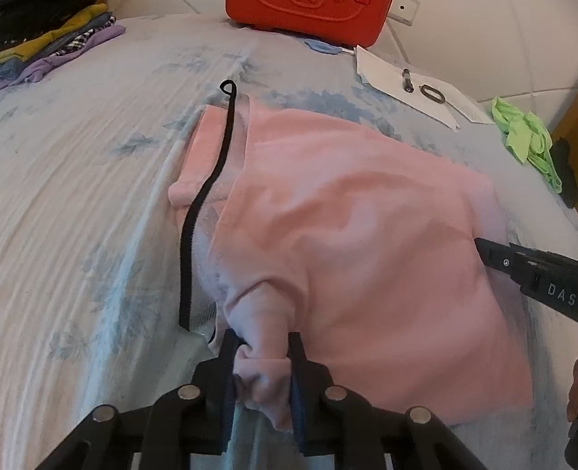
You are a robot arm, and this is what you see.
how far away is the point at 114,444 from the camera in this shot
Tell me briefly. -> That's 4.7 centimetres.
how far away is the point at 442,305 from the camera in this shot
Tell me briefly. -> That's 13.5 centimetres.
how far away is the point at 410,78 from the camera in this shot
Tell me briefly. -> That's 42.8 centimetres.
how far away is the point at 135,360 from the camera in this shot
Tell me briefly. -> That's 10.4 centimetres.
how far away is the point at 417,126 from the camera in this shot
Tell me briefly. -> That's 30.0 centimetres.
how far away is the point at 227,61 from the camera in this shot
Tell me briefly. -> That's 30.4 centimetres.
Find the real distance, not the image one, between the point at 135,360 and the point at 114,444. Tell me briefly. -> Roughly 6.2 centimetres.
